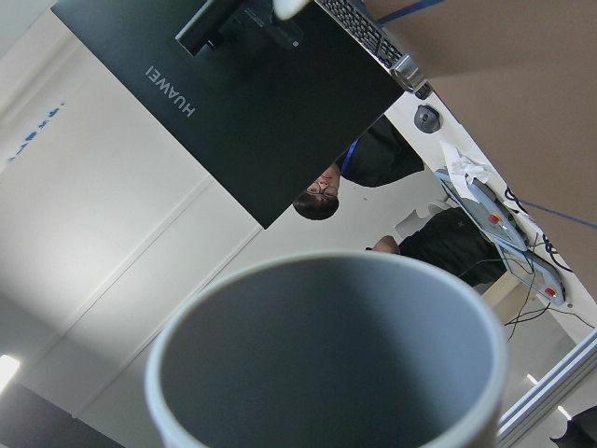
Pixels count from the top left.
In this picture, how far from the camera is the spot at [252, 417] (metres)?
=> 0.127 meters
Which has the larger depth value, the spot at [370, 296] or the spot at [310, 41]?
=> the spot at [310, 41]
How far does the spot at [30, 65] sit from the spot at [370, 296] (metres)?
=> 2.830 meters
Would you say the spot at [30, 65] sits under 5 meters away from the camera? True or false?
=> true
the camera and the spot at [492, 129] less than 1 meter apart? True or false?
=> true
Along the viewing direction, how far away is the spot at [445, 163] (metres)?
=> 1.309 meters
What depth would a depth sensor at the camera report for the spot at [476, 421] (metres)?
=> 0.076 meters
